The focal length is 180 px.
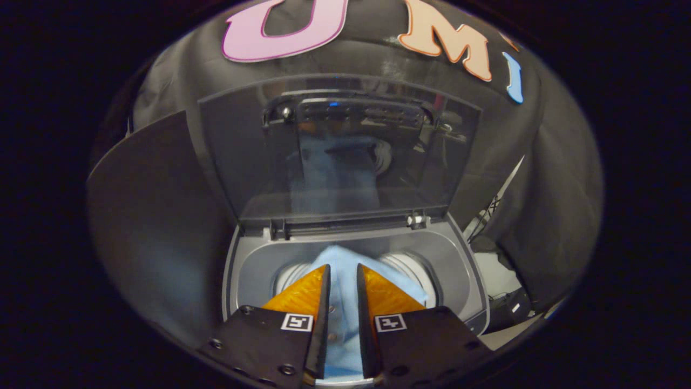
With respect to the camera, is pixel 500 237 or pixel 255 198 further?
pixel 500 237

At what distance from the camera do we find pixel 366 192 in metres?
0.267

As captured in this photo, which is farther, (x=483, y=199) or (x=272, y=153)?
(x=483, y=199)

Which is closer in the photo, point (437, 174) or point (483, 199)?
point (437, 174)

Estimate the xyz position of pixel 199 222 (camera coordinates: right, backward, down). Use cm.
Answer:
(-22.1, -18.7, 3.6)

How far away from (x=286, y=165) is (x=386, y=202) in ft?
0.550

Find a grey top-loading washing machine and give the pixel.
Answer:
(245, 270)

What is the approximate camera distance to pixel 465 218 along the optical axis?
723mm

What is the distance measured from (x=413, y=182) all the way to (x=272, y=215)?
232mm

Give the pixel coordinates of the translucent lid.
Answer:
(340,156)

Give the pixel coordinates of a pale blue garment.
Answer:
(341, 302)

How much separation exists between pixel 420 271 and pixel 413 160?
0.228 m

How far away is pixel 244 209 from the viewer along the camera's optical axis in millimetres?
250

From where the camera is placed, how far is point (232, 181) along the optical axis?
0.212m

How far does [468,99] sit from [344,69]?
289mm

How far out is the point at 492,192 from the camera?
63.4 centimetres

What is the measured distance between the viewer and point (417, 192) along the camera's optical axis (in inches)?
10.98

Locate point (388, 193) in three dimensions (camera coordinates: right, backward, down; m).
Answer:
(0.060, -0.271, -0.015)

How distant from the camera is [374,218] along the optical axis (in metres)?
0.298

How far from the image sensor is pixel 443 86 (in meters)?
0.249
